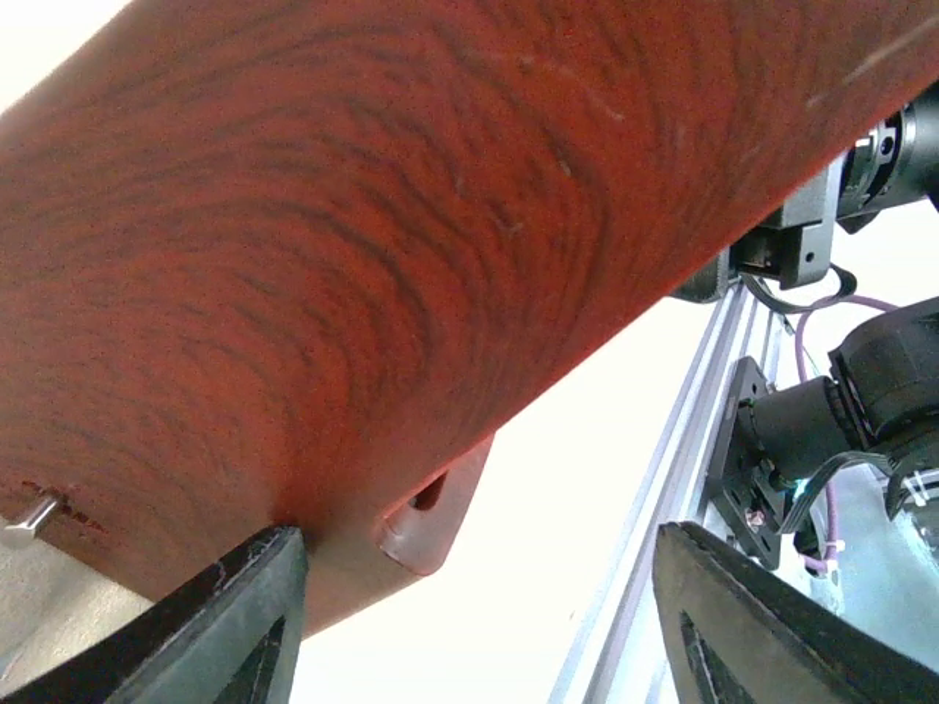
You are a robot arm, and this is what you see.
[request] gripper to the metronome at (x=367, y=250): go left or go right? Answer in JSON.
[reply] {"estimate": "left"}
